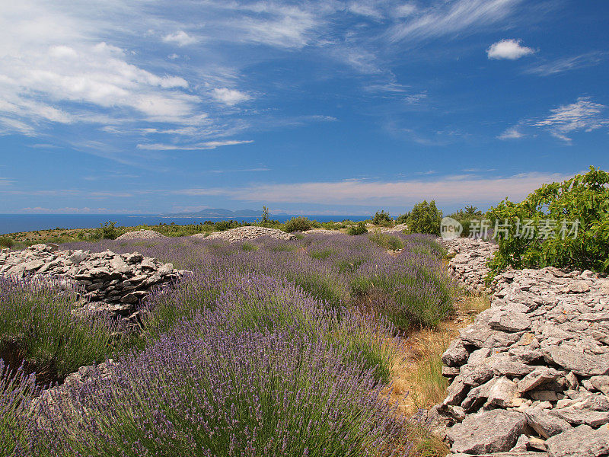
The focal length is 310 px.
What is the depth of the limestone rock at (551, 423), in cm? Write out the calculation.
Opposite edges: (525, 409), (568, 429)
Actual size ≈ 26.6 cm
Size in pixels = √((568 − 525)² + (429 − 409)²) = 47 px
Distance = focal length × actual size / size in pixels = 310 × 26.6 / 47 = 175.4 cm
